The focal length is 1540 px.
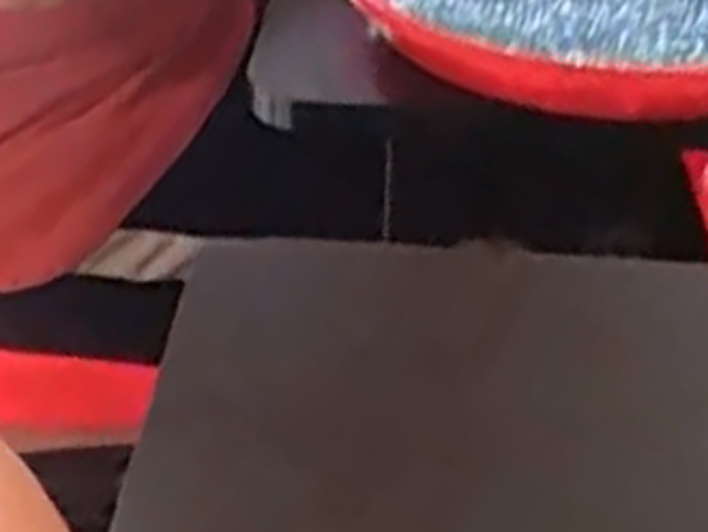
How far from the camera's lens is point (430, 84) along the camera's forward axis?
67.0 centimetres

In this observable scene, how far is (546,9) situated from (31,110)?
32.4 centimetres

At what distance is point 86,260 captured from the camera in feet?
3.097

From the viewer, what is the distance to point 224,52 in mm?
976

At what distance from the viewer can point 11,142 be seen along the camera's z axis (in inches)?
34.53

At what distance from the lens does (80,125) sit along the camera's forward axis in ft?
2.913

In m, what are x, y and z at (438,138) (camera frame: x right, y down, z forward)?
(0.036, -0.055, 0.673)

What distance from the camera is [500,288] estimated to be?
510 millimetres

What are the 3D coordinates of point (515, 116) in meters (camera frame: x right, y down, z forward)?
(0.066, -0.062, 0.643)

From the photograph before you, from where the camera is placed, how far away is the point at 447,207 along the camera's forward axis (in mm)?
685

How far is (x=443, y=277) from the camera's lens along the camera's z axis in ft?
1.693

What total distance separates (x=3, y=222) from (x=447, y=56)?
350mm

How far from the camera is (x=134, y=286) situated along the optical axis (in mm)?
917

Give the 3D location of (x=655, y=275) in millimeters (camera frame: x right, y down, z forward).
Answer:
(100, 3, 523)

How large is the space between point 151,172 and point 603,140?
15.11 inches
